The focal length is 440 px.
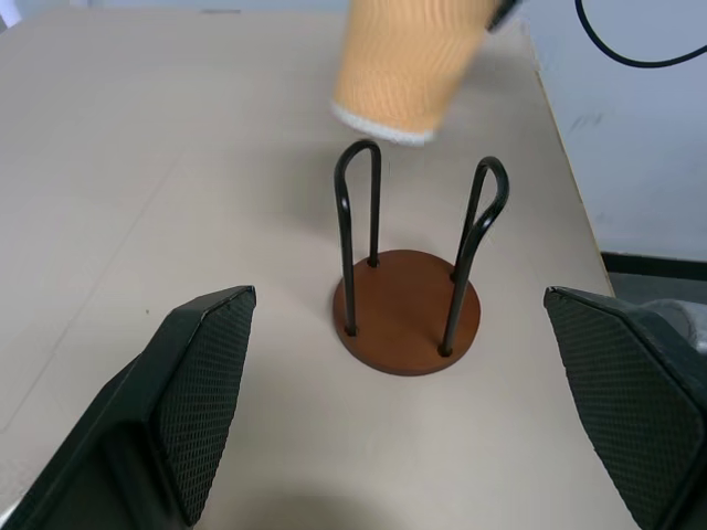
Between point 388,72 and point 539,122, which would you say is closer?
point 388,72

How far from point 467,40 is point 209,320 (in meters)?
0.185

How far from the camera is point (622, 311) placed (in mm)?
77

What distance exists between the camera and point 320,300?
12.91 inches

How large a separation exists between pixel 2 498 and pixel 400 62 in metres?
0.334

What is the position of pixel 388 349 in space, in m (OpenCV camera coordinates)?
(0.022, 0.056, 0.293)

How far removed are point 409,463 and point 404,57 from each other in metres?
0.222

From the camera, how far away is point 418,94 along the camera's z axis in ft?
0.707

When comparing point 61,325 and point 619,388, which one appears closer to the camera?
point 619,388

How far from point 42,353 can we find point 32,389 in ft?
0.088

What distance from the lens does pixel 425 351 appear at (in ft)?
0.959

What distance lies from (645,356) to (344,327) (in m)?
0.242

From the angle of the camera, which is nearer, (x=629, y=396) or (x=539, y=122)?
(x=629, y=396)

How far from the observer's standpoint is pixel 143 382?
0.063m

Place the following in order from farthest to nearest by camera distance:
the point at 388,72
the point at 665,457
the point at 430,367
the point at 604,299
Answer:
the point at 430,367
the point at 388,72
the point at 604,299
the point at 665,457

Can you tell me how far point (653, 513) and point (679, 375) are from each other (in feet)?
0.075

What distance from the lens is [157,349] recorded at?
69 mm

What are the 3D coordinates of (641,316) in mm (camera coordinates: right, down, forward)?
(50, 9, 75)

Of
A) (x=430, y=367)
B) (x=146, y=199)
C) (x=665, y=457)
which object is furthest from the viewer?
(x=146, y=199)

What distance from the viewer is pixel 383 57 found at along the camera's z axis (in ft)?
0.671

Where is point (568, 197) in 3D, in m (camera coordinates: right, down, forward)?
(0.198, -0.064, 0.405)

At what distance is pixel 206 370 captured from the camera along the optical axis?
74mm

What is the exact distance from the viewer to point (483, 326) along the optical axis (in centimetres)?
31.5
